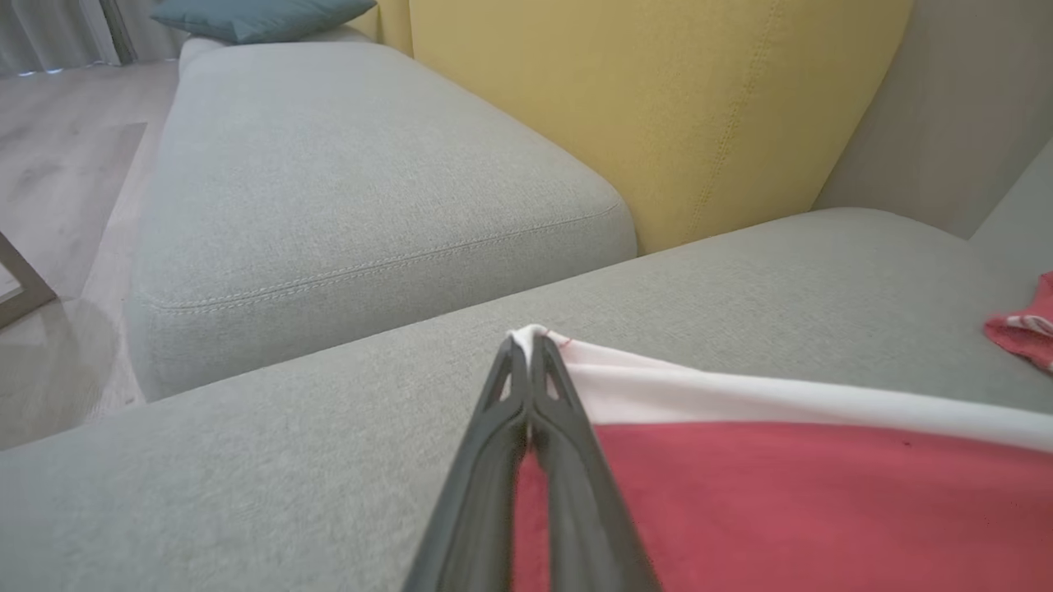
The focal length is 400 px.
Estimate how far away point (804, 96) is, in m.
0.443
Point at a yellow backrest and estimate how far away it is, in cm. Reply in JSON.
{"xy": [700, 95], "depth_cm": 45.2}
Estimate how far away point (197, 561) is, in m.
0.146
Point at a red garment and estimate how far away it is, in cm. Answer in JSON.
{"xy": [780, 506], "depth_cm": 16.1}
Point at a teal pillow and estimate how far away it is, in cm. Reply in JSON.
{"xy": [239, 21], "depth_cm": 100.7}
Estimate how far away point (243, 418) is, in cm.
20.2
